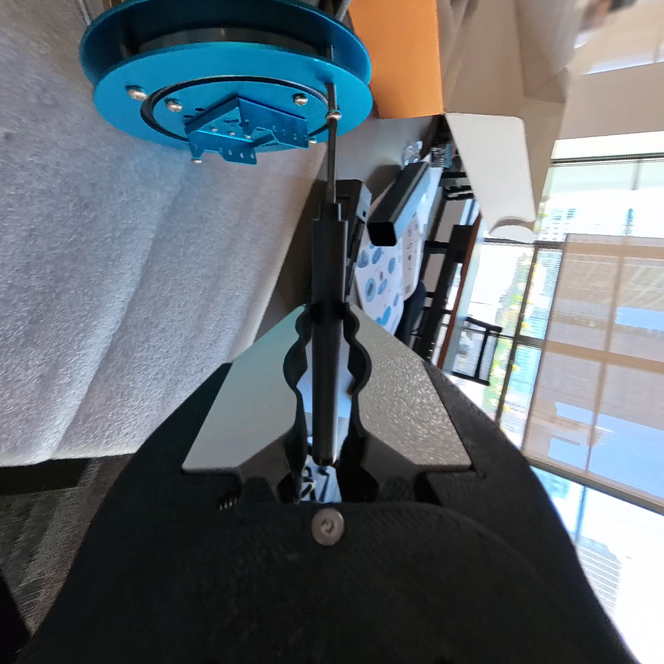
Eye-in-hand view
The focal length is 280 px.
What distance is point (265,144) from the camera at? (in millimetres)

161 millimetres.

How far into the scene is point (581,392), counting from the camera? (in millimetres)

2739 millimetres.

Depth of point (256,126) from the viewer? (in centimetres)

11.8 centimetres.

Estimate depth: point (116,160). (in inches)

5.6 inches.

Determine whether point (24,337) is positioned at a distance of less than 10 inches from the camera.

Yes.

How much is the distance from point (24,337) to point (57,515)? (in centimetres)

103.0 centimetres.

